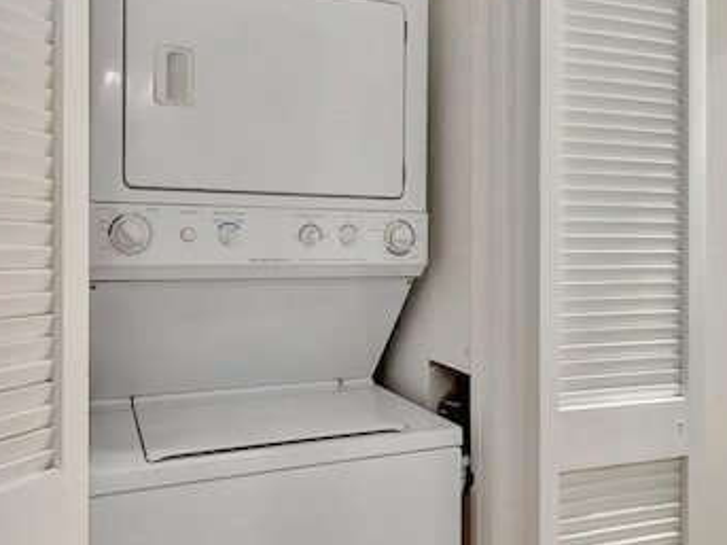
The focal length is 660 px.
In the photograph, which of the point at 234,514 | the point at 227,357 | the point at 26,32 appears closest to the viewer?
the point at 26,32

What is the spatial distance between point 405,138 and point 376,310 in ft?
1.41

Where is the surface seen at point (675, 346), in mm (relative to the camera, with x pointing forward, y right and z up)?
(1474, 689, -163)

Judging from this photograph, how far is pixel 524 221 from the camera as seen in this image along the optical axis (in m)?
1.35

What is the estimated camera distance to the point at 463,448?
1505mm

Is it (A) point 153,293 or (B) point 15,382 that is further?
(A) point 153,293

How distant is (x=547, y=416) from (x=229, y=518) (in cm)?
65

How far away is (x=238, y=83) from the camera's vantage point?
4.49 ft

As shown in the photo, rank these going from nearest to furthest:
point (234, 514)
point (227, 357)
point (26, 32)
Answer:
point (26, 32), point (234, 514), point (227, 357)

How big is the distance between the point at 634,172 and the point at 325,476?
902mm

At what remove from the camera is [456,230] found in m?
1.57

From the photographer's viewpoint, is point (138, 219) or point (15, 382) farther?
point (138, 219)

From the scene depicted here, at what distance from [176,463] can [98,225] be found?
476 millimetres

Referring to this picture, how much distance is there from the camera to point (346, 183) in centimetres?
149

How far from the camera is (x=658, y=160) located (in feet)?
4.68

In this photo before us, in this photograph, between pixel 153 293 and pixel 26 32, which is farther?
pixel 153 293

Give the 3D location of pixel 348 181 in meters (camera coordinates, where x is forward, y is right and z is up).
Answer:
(1.49, -0.03, 0.21)

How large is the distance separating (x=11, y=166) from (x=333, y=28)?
812mm

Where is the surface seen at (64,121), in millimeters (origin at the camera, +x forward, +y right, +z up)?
(944, -438, 221)

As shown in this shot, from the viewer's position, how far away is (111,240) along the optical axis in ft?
4.18

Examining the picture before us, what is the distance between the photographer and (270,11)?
4.56ft

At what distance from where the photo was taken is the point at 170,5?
131 cm

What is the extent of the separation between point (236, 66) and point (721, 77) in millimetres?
1781
